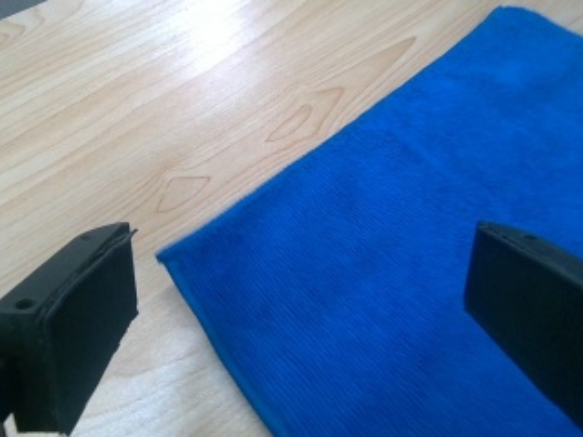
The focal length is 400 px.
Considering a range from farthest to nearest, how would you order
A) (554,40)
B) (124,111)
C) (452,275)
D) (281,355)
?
(554,40), (124,111), (452,275), (281,355)

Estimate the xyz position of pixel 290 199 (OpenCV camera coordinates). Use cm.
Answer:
(-0.1, -0.9, 19.3)

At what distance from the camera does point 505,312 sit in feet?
0.298

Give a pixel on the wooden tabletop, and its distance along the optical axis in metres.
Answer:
(55, 119), 0.206 metres

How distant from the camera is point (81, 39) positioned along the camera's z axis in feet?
0.781

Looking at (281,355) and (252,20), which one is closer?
(281,355)

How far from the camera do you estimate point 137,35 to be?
0.245 metres

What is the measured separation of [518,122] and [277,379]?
0.636 ft

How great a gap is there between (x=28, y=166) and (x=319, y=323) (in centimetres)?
16.3

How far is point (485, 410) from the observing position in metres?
0.157

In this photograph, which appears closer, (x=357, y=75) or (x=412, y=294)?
(x=412, y=294)

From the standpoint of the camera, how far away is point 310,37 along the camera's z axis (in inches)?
10.14

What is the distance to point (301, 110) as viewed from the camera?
22.6cm

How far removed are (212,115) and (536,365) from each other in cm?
18.5

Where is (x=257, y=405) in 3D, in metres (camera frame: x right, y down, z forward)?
(-0.013, 0.071, 0.149)

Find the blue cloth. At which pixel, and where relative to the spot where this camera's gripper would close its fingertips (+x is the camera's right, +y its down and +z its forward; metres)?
(438, 226), offset (0.070, -0.004, 0.081)

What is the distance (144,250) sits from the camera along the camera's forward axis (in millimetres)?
175

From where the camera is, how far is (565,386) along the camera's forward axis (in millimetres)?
77
